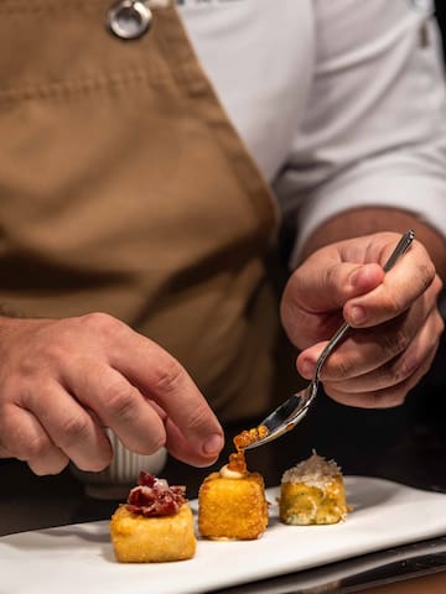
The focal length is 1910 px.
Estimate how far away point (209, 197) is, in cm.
107.9
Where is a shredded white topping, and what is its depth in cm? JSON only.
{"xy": [312, 472], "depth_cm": 90.1}
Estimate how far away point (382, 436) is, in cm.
107.1
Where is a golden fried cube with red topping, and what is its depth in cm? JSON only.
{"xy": [154, 524], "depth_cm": 82.9}
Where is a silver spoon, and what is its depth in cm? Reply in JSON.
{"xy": [309, 394], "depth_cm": 90.3}
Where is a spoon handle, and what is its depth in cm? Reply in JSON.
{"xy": [346, 326], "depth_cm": 89.7}
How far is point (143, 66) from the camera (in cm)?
105.4
